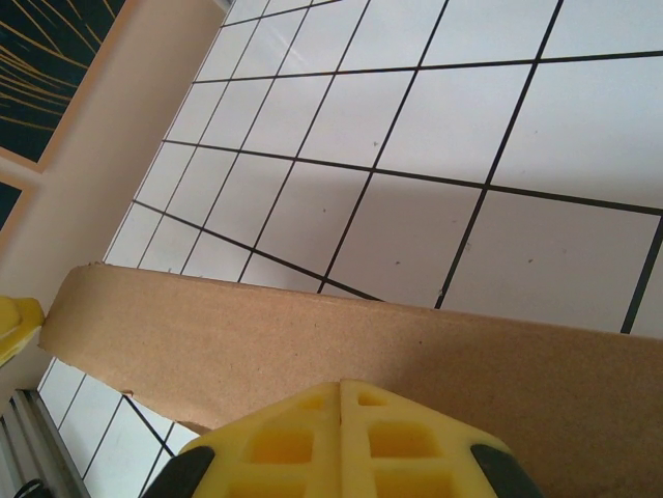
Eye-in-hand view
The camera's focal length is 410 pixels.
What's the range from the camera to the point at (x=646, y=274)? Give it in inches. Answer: Roughly 8.2in from the viewpoint.
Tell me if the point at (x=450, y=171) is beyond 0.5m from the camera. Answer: no
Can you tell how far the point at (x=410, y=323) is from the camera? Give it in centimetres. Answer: The point at (x=410, y=323) sits about 9.8cm away.
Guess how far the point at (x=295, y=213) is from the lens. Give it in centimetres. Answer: The point at (x=295, y=213) sits about 38.3cm away.
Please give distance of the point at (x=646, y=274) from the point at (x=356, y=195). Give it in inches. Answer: Just about 8.1in.
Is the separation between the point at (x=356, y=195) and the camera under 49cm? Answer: yes
